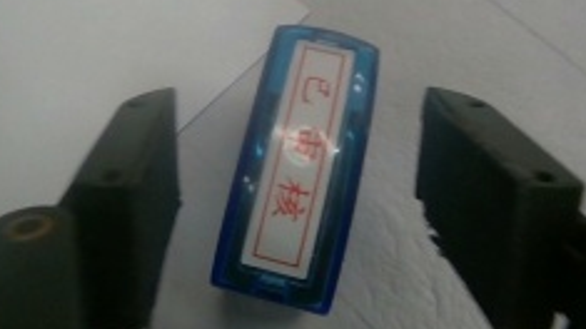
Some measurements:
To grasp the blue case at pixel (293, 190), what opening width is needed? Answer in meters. around 0.019 meters
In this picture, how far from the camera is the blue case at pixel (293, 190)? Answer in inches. around 3.3 inches
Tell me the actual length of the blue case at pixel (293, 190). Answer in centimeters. around 4.5 centimeters
